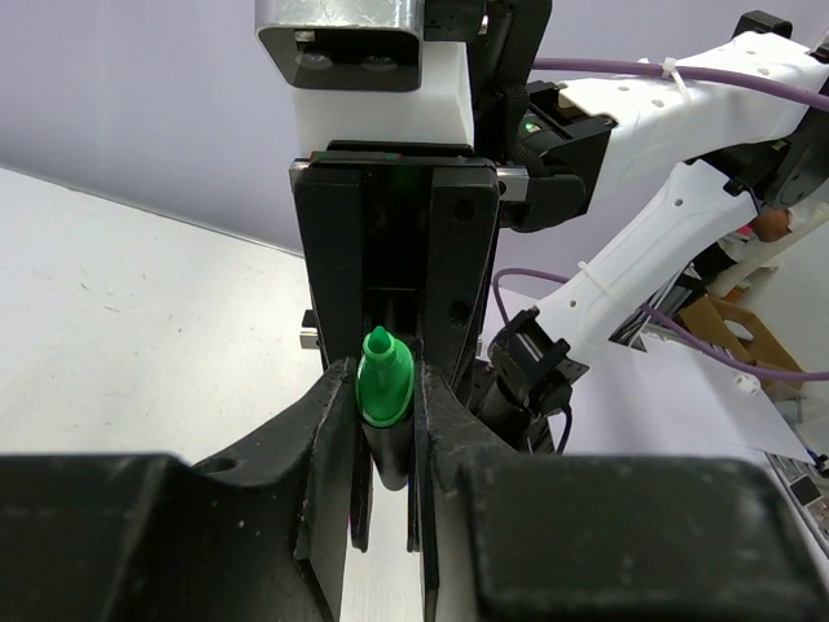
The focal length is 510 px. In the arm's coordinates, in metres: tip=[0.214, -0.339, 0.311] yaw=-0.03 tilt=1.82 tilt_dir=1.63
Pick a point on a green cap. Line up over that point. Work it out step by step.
Green cap: at (386, 366)
Spot straight below the gripper: below the image
Error right in the image ~ -0.005 m
Error up in the image ~ -0.016 m (measured in the arm's xy plane; from this camera angle, the point appears above the landing spot)
Image right, in the arm's axes = (cos(yaw), sin(yaw)) = (cos(-0.03), sin(-0.03)) = (1.000, -0.030)
Image up, in the arm's axes = (-sin(yaw), cos(yaw)) = (0.030, 1.000)
Move = error right * image right + error up * image up = -0.005 * (1.000, -0.030) + (-0.016) * (0.030, 1.000) = (-0.005, -0.016) m
Target = tip + move = (0.214, -0.339) + (-0.005, -0.016) = (0.209, -0.355) m
Length of the move = sqrt((-0.005)**2 + (-0.016)**2) = 0.017 m
Lined up before moving (within 0.02 m)? 0.017 < 0.02, so yes
